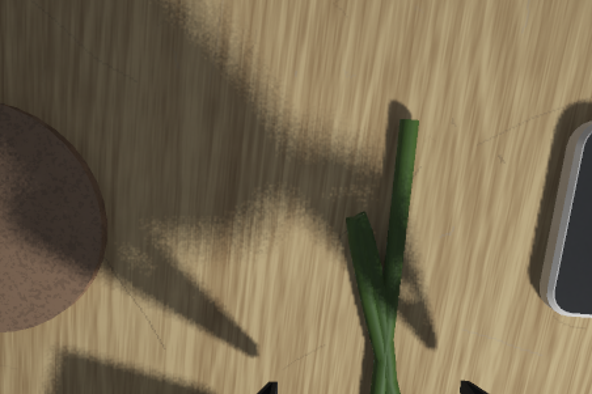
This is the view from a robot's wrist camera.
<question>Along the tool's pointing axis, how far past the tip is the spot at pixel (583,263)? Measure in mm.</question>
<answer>Roughly 5 mm</answer>
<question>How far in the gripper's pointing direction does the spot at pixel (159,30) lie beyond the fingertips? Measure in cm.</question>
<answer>Roughly 1.0 cm</answer>
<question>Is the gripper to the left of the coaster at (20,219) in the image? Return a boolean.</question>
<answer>False</answer>
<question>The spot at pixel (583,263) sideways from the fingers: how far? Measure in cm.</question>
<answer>Right: 8.0 cm</answer>
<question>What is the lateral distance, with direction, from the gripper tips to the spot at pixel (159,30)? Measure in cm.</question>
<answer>Left: 7.4 cm</answer>
